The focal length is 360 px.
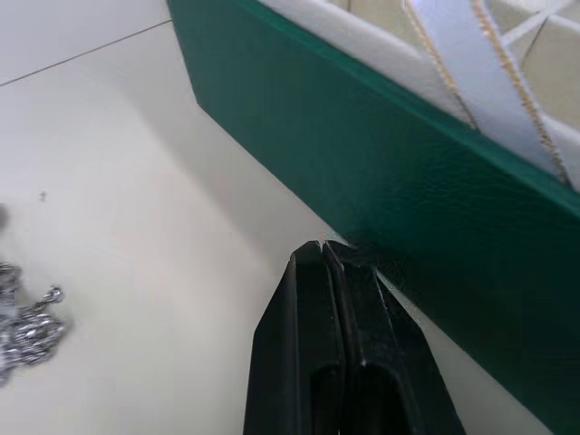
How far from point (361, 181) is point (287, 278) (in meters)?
0.028

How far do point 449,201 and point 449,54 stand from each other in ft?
0.081

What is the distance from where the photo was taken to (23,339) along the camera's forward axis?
96mm

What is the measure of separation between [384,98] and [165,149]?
0.096 metres

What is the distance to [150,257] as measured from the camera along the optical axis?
0.360 ft

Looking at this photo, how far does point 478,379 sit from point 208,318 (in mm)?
71

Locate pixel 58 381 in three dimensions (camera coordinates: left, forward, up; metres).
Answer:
(0.060, 0.091, -0.043)

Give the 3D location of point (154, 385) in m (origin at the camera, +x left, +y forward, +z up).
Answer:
(0.034, 0.090, -0.043)

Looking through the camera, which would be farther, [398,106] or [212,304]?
[212,304]

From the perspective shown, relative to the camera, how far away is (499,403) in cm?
8.6

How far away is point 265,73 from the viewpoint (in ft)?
0.303

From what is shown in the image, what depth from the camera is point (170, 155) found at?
134 millimetres

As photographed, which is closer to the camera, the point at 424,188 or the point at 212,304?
the point at 424,188

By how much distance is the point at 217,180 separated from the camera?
126 millimetres

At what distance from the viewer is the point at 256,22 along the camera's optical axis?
3.26 inches

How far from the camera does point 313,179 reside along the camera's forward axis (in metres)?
0.106

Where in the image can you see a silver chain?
(23,323)

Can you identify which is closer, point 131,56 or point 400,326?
point 400,326
